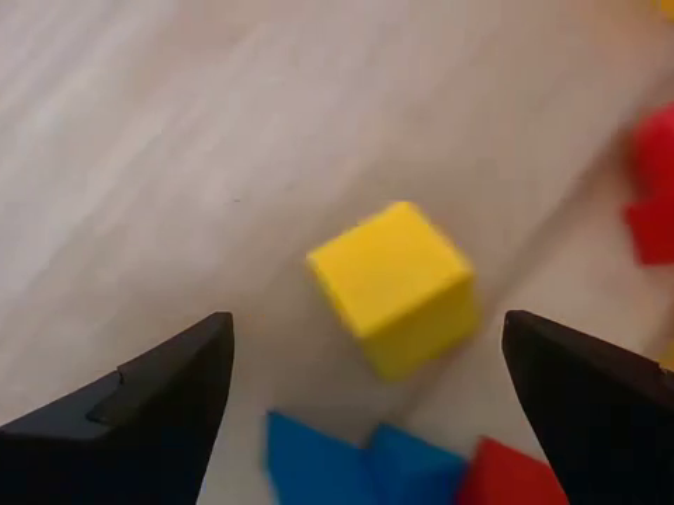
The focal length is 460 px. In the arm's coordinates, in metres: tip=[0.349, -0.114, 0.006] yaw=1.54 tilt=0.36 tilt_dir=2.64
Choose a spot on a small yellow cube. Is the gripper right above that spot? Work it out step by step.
Small yellow cube: at (393, 285)
Where the gripper would land: (364, 336)
Gap right in the image ≈ 0.005 m
Gap up in the image ≈ 0.012 m
Image right, in the arm's axes = (cos(yaw), sin(yaw)) = (cos(1.54), sin(1.54)) = (0.031, 1.000)
Image up, in the arm's axes = (-sin(yaw), cos(yaw)) = (-1.000, 0.031)
Move = gap right * image right + gap up * image up = 0.005 * (0.031, 1.000) + 0.012 * (-1.000, 0.031) = (-0.012, 0.005) m
New position = tip + move = (0.349, -0.114) + (-0.012, 0.005) = (0.337, -0.109) m
Length of the move = sqrt((-0.012)^2 + 0.005^2) = 0.013 m
Lined up (within 0.02 m)? 0.013 < 0.02, so yes
